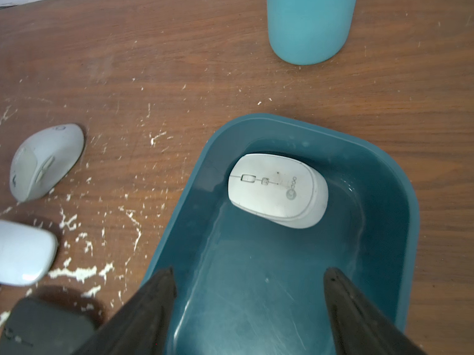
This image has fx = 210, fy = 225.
TCP lateral offset to the white mouse at x=276, y=187 (cm): right by 2.7
jaw tips to the white mouse at x=276, y=187 forward along the gripper's axis (cm): 9.9
